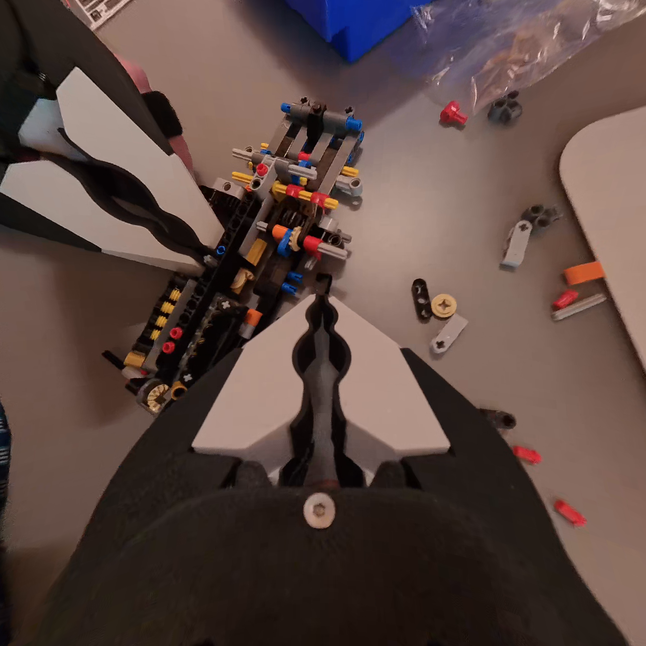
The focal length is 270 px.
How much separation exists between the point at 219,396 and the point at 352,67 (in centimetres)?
23.2

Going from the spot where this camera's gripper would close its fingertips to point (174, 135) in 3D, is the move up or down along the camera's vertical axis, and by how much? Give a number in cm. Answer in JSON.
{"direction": "up", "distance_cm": 9.6}

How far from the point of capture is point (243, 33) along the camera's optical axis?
211 millimetres

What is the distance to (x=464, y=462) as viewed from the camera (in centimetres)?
6.1

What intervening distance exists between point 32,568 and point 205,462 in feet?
0.712

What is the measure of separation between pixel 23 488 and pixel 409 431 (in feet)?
0.833

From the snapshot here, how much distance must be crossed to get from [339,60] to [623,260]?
0.700 feet

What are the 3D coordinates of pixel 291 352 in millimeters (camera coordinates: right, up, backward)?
(-11, -10, -93)

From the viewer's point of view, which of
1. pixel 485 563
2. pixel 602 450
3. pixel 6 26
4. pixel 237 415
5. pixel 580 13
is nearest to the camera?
pixel 485 563

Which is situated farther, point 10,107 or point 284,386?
point 10,107

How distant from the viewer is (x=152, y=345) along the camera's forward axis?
5.78 inches

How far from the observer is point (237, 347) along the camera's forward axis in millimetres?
148

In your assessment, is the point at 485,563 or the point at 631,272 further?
the point at 631,272

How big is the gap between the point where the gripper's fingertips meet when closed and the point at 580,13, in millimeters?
219

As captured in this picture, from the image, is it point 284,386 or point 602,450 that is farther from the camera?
point 602,450

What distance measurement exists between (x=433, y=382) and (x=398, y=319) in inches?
2.95

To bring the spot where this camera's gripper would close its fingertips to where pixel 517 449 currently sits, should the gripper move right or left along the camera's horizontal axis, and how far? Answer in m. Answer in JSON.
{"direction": "right", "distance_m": 0.092}

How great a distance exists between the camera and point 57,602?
4.2 centimetres

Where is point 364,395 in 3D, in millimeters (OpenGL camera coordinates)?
(12, -21, -77)

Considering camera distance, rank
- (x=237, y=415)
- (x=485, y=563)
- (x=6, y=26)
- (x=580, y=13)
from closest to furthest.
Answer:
(x=485, y=563) < (x=237, y=415) < (x=6, y=26) < (x=580, y=13)

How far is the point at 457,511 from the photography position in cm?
5.0

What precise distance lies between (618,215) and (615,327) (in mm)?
58

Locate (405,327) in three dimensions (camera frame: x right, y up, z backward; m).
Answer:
(0.047, -0.003, -0.152)

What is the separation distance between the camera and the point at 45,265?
0.675 feet

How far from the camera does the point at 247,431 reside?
0.220 feet

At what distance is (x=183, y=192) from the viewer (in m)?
0.137

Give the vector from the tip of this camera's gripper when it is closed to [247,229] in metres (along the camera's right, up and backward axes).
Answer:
(-0.042, 0.036, 0.004)
